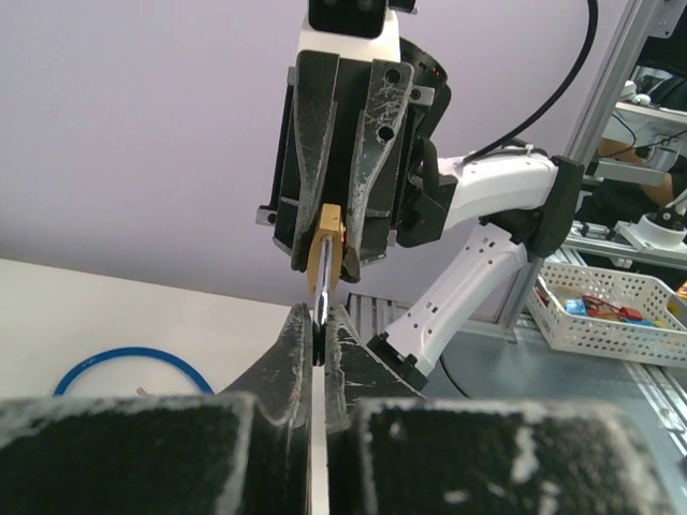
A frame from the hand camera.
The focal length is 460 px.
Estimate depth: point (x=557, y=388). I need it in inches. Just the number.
29.9
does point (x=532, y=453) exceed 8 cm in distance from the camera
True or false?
false
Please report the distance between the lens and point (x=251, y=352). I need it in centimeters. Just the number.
71.7
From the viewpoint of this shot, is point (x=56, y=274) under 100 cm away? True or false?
true
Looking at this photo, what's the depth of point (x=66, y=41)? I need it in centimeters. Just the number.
68.2
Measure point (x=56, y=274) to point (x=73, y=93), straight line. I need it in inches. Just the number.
12.4
